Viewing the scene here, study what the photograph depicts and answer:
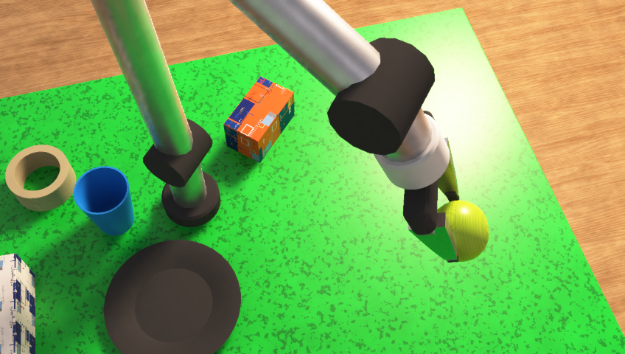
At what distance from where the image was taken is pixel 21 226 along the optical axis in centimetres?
118.2

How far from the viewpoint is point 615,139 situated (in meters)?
2.120

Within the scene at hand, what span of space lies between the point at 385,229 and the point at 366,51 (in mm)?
609

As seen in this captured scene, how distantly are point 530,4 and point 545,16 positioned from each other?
0.069m

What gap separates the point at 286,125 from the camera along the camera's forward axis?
1.284m

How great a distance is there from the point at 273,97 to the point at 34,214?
1.489ft

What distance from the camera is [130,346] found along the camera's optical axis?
1.072 metres

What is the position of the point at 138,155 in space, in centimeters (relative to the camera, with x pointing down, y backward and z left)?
(-3.9, -125.4, 31.1)

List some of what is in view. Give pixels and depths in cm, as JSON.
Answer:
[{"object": "plate", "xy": [172, 300], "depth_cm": 111.8}]

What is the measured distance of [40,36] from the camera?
2278mm

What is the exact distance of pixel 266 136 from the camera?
1.213 metres

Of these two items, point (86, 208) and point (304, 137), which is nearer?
point (86, 208)

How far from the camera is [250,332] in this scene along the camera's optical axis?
109.9cm

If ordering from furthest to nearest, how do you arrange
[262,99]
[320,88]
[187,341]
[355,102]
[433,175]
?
1. [320,88]
2. [262,99]
3. [187,341]
4. [433,175]
5. [355,102]

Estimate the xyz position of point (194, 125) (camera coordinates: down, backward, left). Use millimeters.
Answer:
(-77, -1046, 176)

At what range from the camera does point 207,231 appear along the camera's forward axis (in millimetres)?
1182

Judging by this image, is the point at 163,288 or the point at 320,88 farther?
the point at 320,88

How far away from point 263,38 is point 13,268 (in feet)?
4.597
